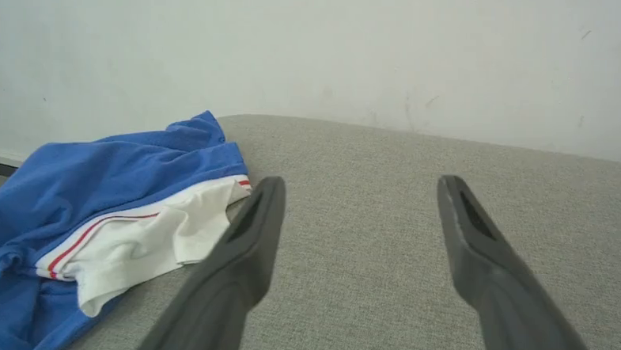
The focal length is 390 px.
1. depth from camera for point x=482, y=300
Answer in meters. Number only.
0.072
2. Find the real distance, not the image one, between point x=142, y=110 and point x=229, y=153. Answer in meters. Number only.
0.536
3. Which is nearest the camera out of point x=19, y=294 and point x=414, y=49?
point x=19, y=294
